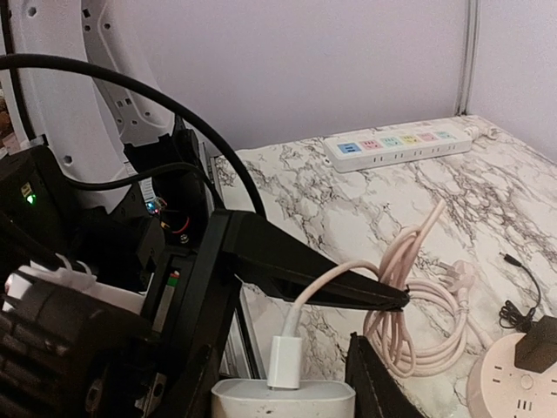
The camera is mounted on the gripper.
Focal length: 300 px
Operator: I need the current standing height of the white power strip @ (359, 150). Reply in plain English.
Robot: I'd say 31 mm.
